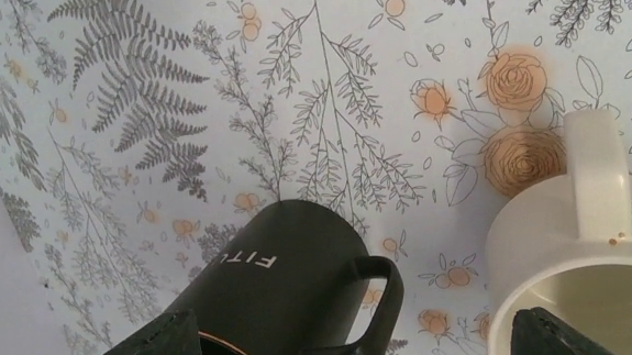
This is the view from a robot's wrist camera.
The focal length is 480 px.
Imagine someone sliding the black mug over to the handle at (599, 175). Right or left, in the image? -> right
Would moving the gripper ahead by 170 mm carry its fingertips past the handle? Return a boolean. -> true
To get to the black mug, does the handle need to travel up or down in the frame? -> down
